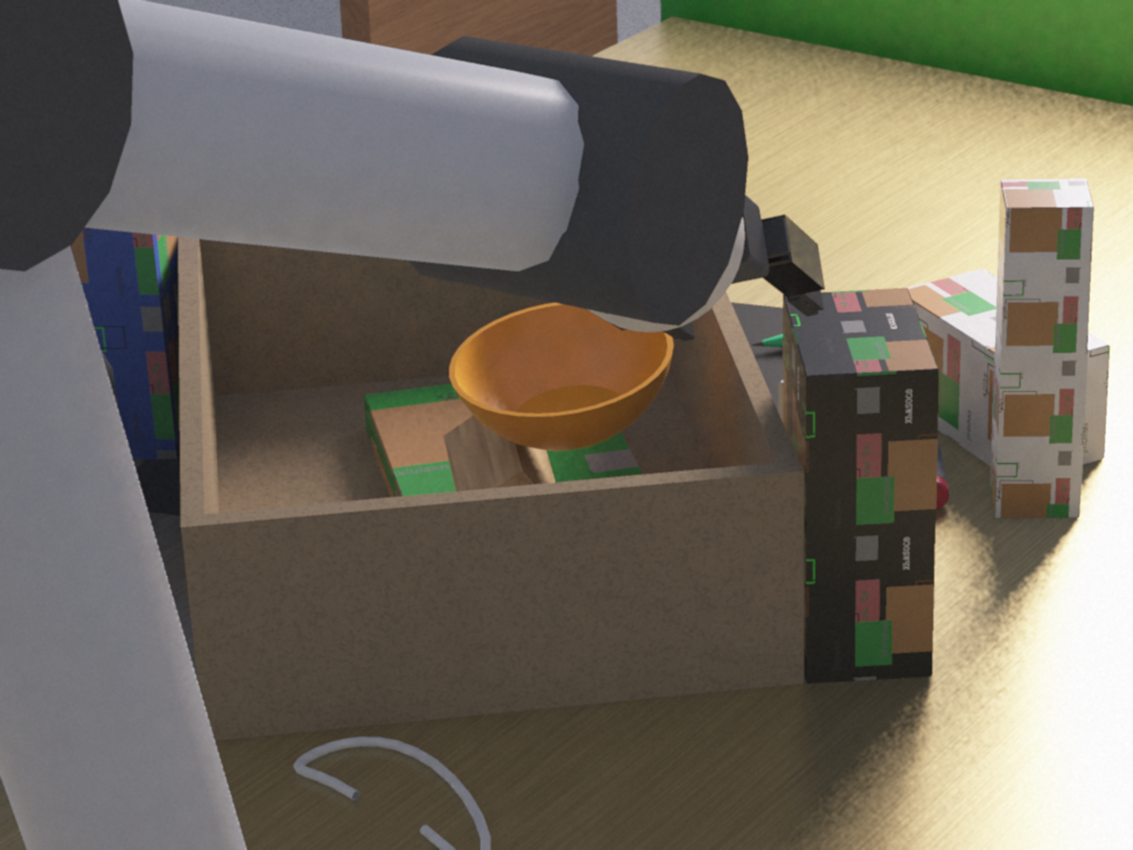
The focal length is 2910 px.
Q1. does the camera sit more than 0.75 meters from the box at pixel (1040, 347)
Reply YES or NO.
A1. YES

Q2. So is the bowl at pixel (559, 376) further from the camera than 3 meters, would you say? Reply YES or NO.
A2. NO

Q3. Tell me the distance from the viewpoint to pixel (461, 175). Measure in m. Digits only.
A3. 0.94

